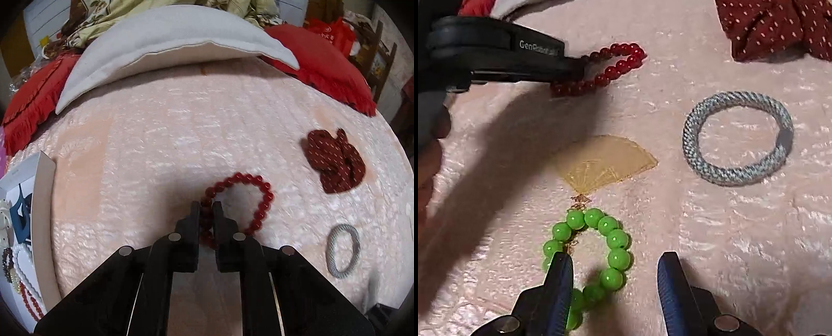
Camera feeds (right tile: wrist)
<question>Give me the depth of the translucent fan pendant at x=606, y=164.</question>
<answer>17.7 cm</answer>
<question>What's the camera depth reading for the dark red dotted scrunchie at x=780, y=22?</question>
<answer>16.8 cm</answer>
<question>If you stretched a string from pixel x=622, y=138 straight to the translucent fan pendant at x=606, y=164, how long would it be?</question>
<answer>2.0 cm</answer>
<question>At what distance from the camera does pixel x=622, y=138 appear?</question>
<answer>18.6 cm</answer>
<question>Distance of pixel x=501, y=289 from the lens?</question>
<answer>14.8 cm</answer>
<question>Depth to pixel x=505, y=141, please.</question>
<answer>23.2 cm</answer>
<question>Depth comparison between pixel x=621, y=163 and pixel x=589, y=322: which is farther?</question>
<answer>Pixel x=621, y=163</answer>
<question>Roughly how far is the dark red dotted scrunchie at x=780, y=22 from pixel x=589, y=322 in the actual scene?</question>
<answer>19.3 cm</answer>
